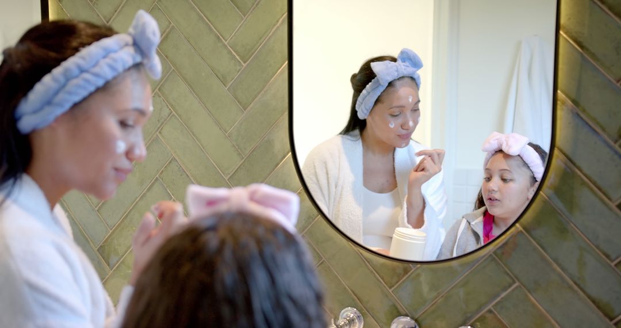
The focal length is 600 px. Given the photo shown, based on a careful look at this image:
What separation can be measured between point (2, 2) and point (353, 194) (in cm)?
117

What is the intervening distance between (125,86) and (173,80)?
0.76 meters

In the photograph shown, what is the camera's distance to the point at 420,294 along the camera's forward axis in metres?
1.29

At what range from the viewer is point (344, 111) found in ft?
4.38

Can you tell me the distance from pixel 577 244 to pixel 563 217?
0.06 meters

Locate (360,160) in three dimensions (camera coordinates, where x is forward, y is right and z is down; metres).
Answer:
(1.34, 0.11, -0.01)

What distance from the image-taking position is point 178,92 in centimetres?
155

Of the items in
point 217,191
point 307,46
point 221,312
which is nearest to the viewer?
point 221,312

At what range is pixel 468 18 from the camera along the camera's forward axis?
121cm

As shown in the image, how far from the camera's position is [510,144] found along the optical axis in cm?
118

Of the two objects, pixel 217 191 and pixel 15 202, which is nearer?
pixel 217 191

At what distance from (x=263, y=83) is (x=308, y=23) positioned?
184 mm

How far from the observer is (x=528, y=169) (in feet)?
3.86

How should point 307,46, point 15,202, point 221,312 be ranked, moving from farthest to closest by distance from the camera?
point 307,46
point 15,202
point 221,312

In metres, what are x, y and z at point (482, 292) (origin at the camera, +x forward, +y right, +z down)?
(1.24, 0.35, 0.26)

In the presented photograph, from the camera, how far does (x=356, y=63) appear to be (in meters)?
1.31

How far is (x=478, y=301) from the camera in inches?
49.0

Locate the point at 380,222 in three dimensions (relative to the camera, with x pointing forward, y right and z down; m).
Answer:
(1.31, 0.15, 0.13)

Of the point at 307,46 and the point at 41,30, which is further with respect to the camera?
the point at 307,46

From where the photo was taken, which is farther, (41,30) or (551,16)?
(551,16)

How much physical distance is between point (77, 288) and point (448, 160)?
30.0 inches

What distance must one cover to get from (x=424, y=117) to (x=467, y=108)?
0.30 feet

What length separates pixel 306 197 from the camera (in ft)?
4.62
